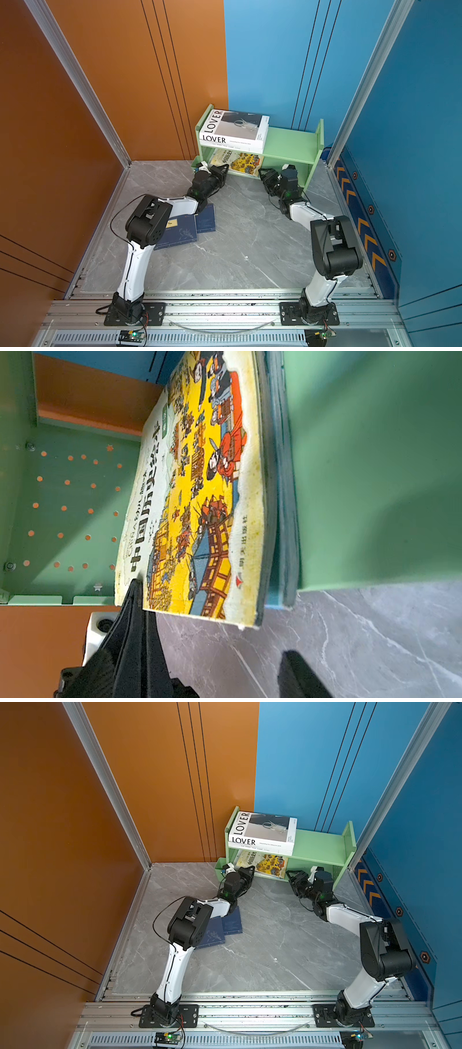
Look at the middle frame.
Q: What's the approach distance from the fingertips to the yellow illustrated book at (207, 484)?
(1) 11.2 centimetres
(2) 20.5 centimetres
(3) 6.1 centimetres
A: (1) 11.2 centimetres
